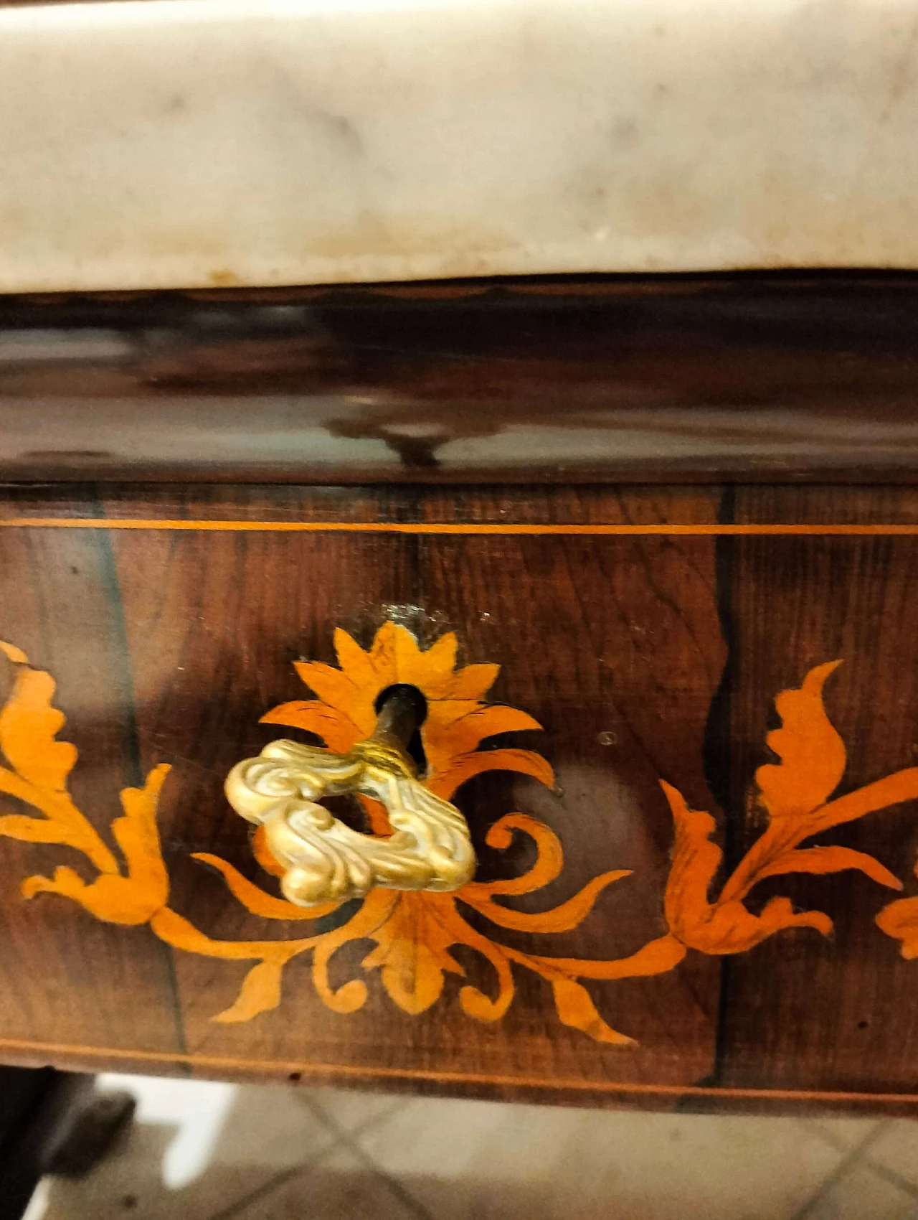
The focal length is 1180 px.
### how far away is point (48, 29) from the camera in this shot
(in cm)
approx. 15.0 centimetres

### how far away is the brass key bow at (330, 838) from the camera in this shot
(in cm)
approx. 16.1 centimetres

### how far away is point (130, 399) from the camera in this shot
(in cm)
approx. 16.3 centimetres

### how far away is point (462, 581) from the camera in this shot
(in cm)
approx. 17.8 centimetres

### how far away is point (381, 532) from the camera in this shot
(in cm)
approx. 17.8 centimetres

